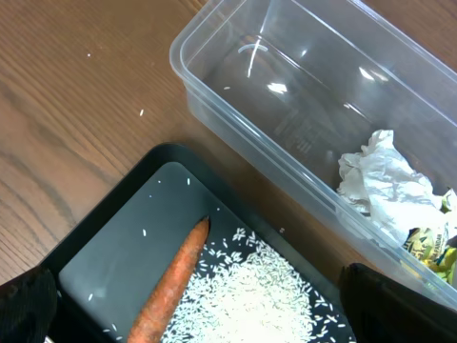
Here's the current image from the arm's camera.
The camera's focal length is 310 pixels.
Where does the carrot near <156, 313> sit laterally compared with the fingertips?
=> left 3.3 cm
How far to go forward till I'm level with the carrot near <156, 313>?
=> 11.2 cm
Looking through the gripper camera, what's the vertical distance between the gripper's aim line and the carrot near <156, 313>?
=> down 15.2 cm
